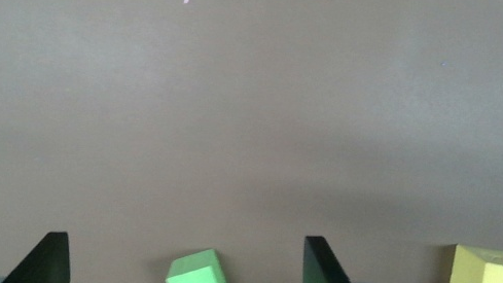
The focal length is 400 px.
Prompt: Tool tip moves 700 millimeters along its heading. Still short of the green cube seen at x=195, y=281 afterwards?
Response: No.

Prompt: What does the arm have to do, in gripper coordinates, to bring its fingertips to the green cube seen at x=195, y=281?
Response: Left 11 millimeters, down 188 millimeters, forward 322 millimeters.

